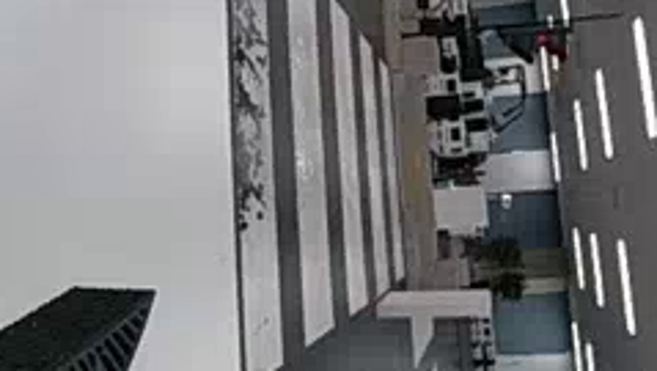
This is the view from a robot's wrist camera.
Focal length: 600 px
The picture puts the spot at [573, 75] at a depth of 32.9 feet.
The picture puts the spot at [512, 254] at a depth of 45.4 feet.
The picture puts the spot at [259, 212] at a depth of 8.7 feet.
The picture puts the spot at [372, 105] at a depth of 17.5 feet.
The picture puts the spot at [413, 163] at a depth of 23.7 feet.
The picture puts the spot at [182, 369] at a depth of 1.7 feet.
